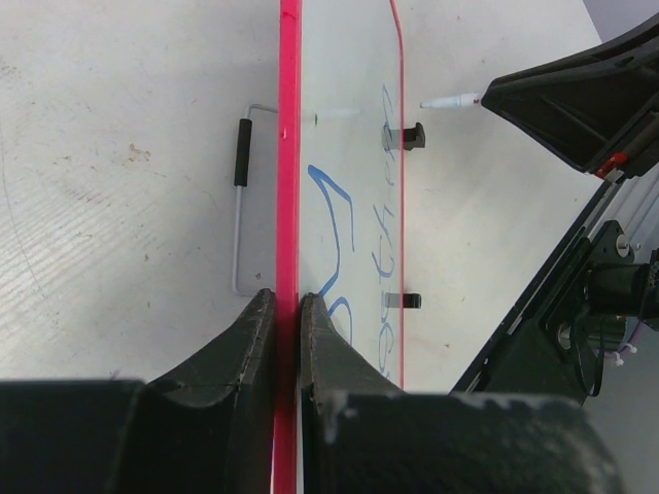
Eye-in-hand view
true distance the spot at pixel (143, 48) to the spot at pixel (243, 363) (cm): 30.7
true distance the spot at pixel (343, 343) to the spot at pixel (374, 91) (cm): 20.9
true distance the spot at pixel (317, 347) to the spot at pixel (177, 310) (cm): 24.8
sensor-to-spot at pixel (243, 363) distance (cm): 8.5
